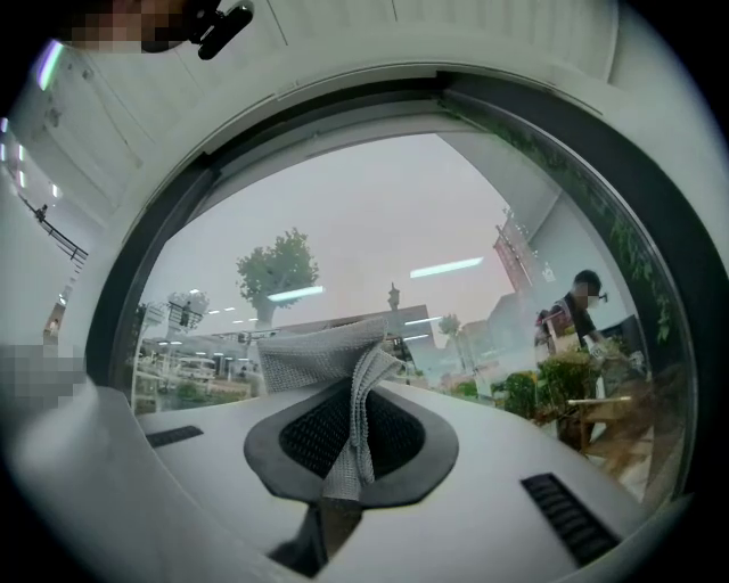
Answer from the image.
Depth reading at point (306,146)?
Approx. 86.3 cm.
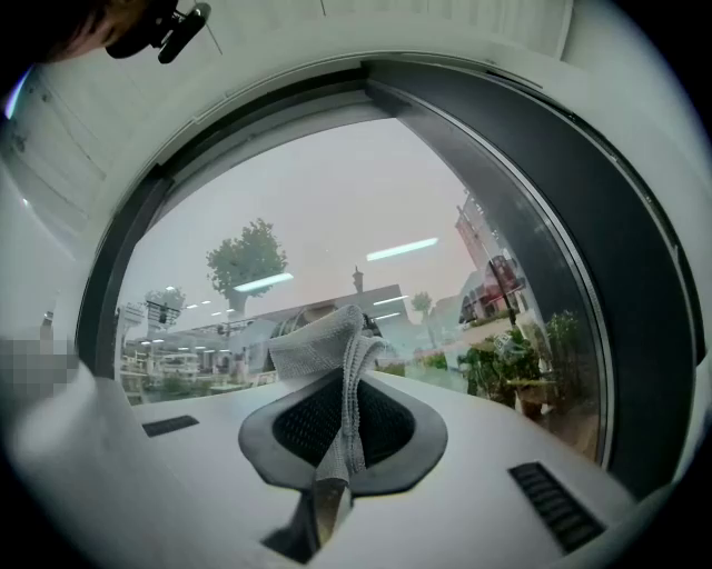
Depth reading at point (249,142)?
Approx. 80.0 cm.
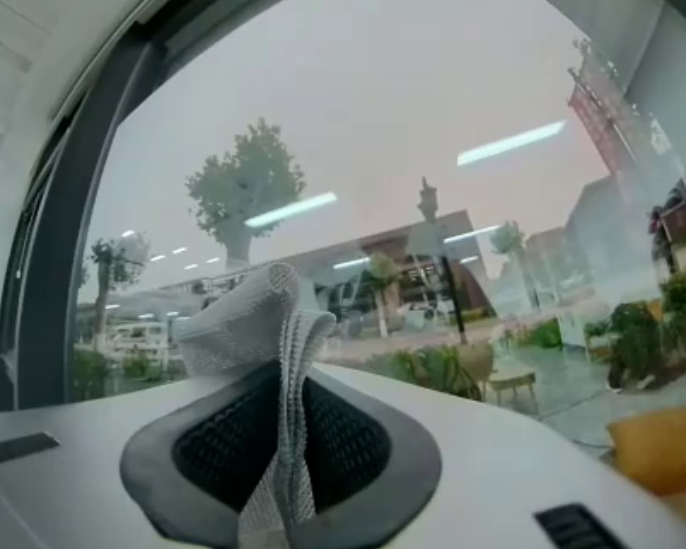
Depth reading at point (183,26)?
Approx. 69.8 cm.
